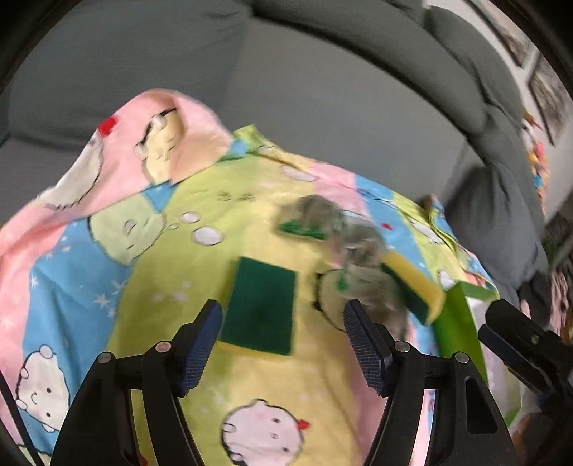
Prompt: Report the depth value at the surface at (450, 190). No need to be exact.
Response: 59 cm

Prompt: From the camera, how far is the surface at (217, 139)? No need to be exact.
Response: 32 cm

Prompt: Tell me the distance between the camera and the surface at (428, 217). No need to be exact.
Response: 53 cm

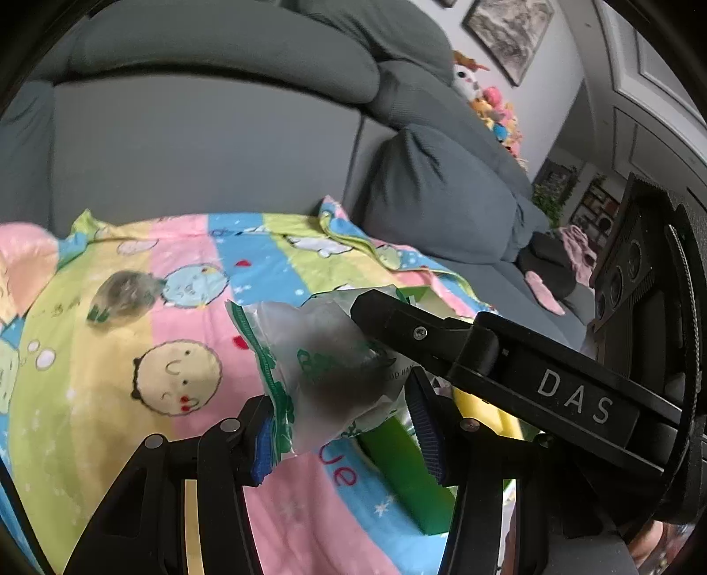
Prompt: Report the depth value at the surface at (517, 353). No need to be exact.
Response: 7 cm

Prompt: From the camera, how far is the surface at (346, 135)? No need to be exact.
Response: 60 cm

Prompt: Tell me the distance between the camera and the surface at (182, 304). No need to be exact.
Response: 31 cm

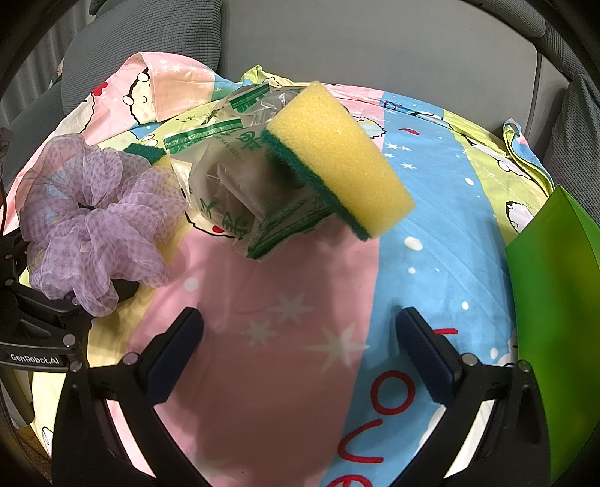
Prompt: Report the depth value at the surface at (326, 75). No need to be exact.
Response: 39 cm

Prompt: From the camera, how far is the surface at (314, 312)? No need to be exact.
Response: 11 cm

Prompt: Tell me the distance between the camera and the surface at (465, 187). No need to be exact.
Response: 18 cm

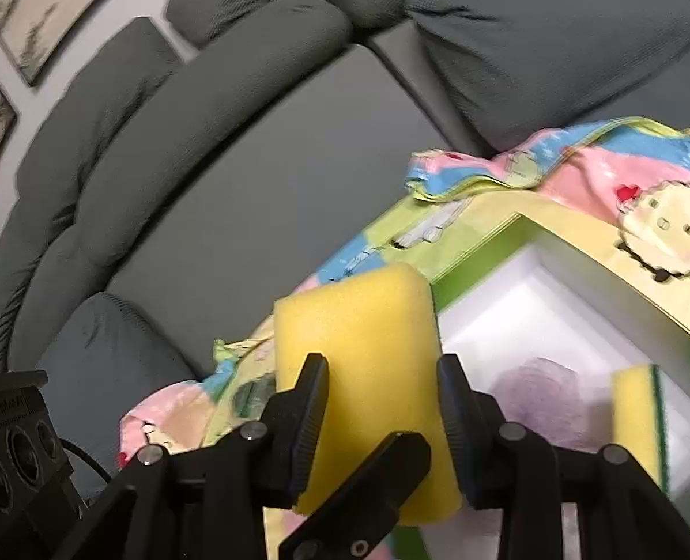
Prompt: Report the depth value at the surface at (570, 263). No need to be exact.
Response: 23 cm

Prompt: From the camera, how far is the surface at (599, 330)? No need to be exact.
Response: 23 cm

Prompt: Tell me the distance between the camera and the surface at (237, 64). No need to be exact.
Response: 54 cm

